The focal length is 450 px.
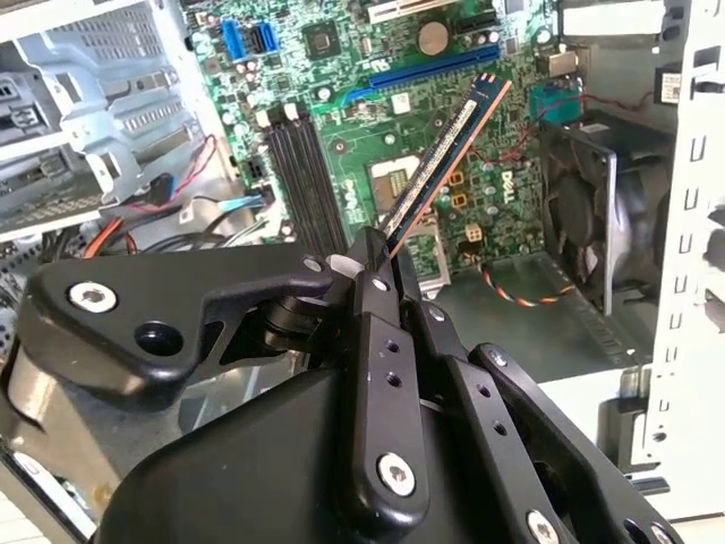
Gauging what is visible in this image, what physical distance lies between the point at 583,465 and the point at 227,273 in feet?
0.264

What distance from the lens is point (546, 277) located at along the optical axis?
1.181 feet

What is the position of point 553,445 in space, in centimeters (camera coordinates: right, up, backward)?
(4.1, -3.7, -9.5)

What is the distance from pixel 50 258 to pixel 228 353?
0.231 m

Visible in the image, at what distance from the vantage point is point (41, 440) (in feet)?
0.233

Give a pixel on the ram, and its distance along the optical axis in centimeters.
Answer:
(442, 153), 14.2 centimeters

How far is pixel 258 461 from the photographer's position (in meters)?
0.062

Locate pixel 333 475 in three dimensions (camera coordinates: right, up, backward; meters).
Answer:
(-0.004, -0.030, -0.066)

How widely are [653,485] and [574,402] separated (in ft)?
0.274

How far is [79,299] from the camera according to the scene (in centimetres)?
6.6

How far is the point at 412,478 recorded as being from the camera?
2.53 inches

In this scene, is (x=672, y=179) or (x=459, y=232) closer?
(x=672, y=179)

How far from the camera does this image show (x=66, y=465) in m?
0.068

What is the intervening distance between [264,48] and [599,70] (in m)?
0.213

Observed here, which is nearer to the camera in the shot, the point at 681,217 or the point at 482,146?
the point at 681,217

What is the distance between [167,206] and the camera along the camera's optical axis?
368 mm

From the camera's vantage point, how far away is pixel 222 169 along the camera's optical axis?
359 millimetres

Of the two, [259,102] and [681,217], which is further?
[259,102]
